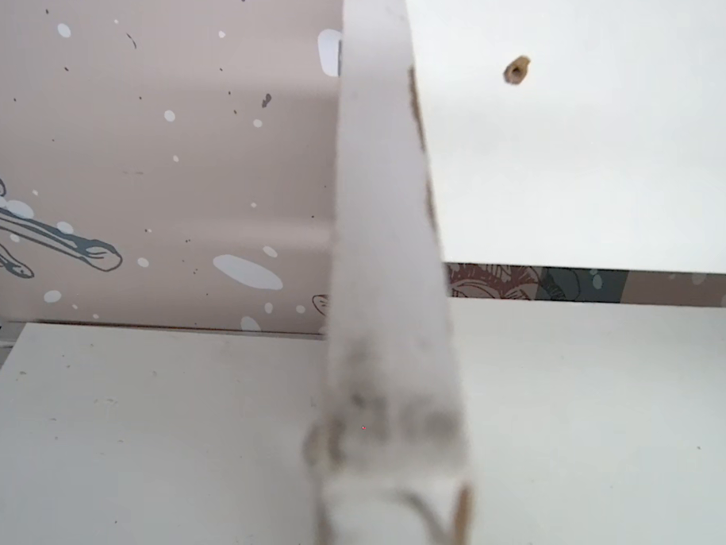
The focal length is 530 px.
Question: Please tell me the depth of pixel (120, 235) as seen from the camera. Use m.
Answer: Roughly 0.472 m.

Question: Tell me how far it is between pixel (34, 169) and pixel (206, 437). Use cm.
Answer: Close to 24.3 cm.

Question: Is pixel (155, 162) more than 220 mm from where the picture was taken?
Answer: yep

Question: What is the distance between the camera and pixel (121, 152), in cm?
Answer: Around 42.6 cm.

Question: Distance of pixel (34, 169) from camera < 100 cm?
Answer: yep

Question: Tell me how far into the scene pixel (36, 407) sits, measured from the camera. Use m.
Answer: Approximately 0.441 m.

